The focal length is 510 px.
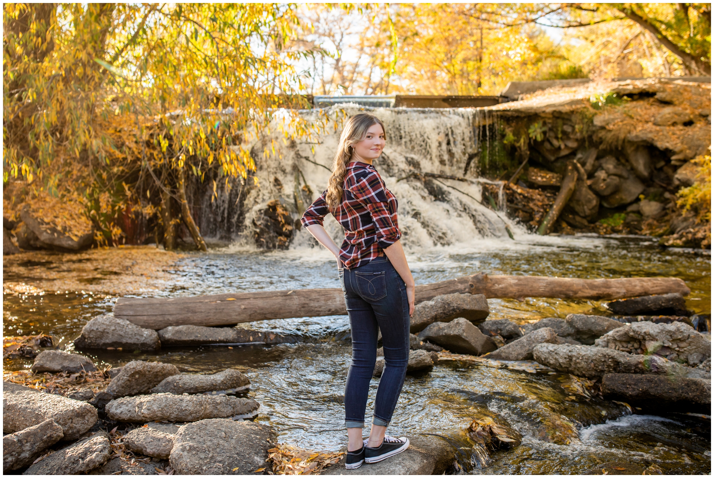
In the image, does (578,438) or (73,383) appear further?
(73,383)

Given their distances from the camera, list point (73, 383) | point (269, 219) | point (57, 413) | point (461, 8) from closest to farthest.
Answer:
point (57, 413)
point (73, 383)
point (269, 219)
point (461, 8)

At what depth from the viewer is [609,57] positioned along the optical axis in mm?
22625

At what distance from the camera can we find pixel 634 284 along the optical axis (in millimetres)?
6770

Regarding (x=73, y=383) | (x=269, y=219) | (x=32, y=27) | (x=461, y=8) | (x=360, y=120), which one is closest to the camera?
(x=360, y=120)

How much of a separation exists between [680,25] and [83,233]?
1874cm

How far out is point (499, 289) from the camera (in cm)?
634

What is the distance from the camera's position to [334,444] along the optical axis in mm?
3146

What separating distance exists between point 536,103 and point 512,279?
976 centimetres

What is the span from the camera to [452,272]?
8.75 metres

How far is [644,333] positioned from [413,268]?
4818 mm

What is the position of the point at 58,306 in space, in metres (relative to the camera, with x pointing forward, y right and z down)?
(6.65, -3.92, 0.89)

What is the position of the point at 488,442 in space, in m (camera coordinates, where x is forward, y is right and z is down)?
(3.18, 0.83, 1.28)

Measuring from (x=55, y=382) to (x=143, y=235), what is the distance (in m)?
8.91

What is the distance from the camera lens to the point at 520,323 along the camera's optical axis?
19.8 feet

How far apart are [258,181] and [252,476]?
1039 centimetres

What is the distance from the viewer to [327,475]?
2.65 metres

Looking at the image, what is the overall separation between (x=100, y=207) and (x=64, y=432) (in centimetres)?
948

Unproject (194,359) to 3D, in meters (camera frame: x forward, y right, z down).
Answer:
(4.88, -1.56, 1.16)

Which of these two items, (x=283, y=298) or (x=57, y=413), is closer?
(x=57, y=413)

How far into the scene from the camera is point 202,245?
38.2 ft

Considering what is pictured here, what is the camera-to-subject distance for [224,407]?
3.50 meters
